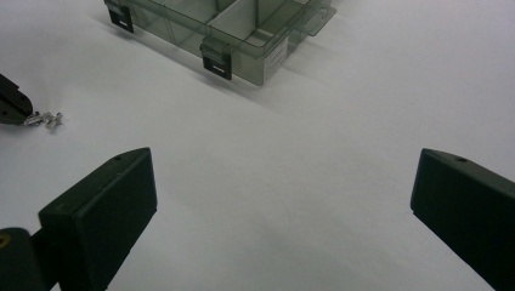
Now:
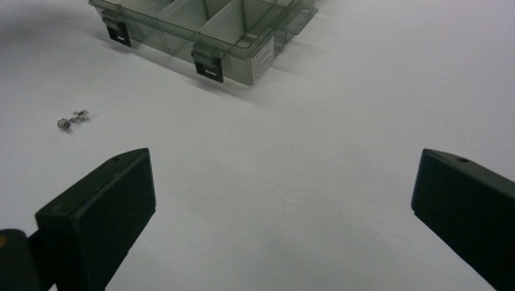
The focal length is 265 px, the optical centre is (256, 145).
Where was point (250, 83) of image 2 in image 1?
[260, 83]
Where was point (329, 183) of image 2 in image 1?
[338, 197]
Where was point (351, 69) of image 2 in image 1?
[366, 76]
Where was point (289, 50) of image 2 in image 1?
[302, 50]
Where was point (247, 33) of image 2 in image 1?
[258, 28]
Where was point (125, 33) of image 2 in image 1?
[128, 18]
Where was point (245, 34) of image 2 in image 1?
[256, 29]
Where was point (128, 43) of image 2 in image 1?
[130, 28]
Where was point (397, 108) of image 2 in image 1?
[412, 121]
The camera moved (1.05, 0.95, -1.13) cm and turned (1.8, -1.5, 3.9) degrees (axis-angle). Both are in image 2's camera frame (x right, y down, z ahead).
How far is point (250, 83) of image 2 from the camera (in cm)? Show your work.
Match in image 1: (260, 83)
Lens distortion: small
Corrected for the turn = (260, 83) rotated by (-1.8, 1.5, -3.9) degrees = (263, 91)
Disparity in x = 263 - 250 = 13 px
Pixels from centre = 263 - 256 = 7 px
Depth = (focal length × move right - pixels from centre × move ahead) / disparity = (265 × 1.05 - 7 × (-1.13)) / 13 = (278.25 - (-7.91)) / 13 = 286.16 / 13 = 22.0 cm
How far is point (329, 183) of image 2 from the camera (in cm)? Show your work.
Match in image 1: (338, 197)
Lens distortion: small
Corrected for the turn = (338, 197) rotated by (-1.8, 1.5, -3.9) degrees = (350, 200)
Disparity in x = 350 - 329 = 21 px
Pixels from centre = 350 - 256 = 94 px
Depth = (focal length × move right - pixels from centre × move ahead) / disparity = (265 × 1.05 - 94 × (-1.13)) / 21 = (278.25 - (-106.22)) / 21 = 384.47 / 21 = 18.3 cm
